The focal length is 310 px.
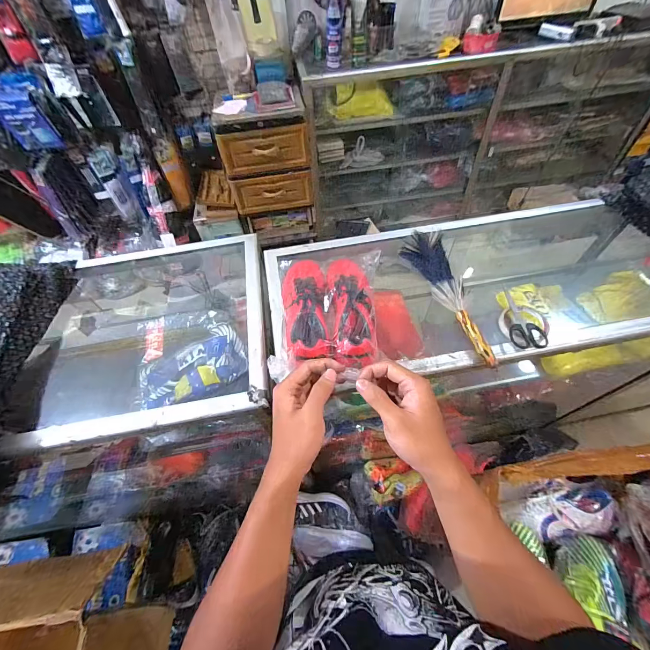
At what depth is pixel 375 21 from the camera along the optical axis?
4.632 feet

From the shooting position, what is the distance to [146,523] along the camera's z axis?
3.502 ft

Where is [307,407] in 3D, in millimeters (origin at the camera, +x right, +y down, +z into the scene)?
(-19, 89, 339)

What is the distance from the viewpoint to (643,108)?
1767mm

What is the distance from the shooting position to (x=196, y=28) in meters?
1.41

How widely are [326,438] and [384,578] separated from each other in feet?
2.94

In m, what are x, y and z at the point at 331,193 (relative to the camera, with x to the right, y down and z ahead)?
(0.036, -0.771, 1.847)

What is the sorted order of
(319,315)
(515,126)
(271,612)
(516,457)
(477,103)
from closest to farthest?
(271,612) < (319,315) < (516,457) < (477,103) < (515,126)

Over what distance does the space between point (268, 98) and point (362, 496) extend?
174.1 cm

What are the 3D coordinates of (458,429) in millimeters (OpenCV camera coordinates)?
(520, 407, 1225)

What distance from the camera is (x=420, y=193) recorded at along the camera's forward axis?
6.378 ft

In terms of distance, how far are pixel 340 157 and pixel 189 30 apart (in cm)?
85.3

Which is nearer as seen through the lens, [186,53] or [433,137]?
[186,53]

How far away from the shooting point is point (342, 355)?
1.548 feet

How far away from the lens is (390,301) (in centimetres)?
84.9

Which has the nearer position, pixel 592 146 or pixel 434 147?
pixel 434 147

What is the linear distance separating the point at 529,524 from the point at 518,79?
2.04m

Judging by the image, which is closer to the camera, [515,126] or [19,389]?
[19,389]

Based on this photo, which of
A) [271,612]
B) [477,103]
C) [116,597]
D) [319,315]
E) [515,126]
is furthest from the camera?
[515,126]

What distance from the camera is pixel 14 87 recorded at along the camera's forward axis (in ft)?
4.42

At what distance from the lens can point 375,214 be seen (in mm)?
2002

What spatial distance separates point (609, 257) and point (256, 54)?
162.1 centimetres

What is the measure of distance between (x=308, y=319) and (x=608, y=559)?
30.79 inches
